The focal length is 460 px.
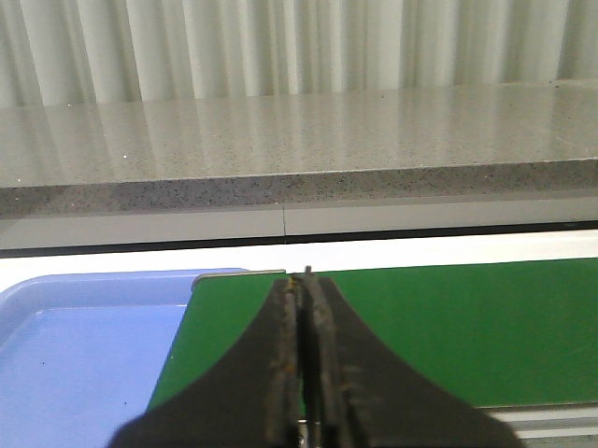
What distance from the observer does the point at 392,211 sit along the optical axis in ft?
1.90

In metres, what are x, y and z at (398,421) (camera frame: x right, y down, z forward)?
(0.013, 0.029, 0.061)

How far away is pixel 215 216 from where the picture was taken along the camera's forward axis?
581 mm

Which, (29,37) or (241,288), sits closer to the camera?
(241,288)

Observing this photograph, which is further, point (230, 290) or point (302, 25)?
point (302, 25)

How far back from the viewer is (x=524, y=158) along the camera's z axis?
0.56 metres

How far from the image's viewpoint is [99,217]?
57.9 cm

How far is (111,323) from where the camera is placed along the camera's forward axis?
17.52 inches

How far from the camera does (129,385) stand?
0.37 m

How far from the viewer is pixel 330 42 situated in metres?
1.02

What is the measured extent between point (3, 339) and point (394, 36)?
0.91 meters

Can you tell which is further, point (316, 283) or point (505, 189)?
point (505, 189)

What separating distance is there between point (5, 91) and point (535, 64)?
3.961 ft

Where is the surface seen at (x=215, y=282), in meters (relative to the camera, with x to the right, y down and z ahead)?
(-0.070, 0.066, 0.380)

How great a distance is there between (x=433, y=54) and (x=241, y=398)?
1089mm

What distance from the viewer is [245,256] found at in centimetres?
55.8

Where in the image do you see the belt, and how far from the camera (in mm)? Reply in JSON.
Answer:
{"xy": [448, 327], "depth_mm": 311}

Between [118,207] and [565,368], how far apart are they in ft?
1.63

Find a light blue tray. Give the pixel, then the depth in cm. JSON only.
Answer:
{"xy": [85, 346], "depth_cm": 41.6}
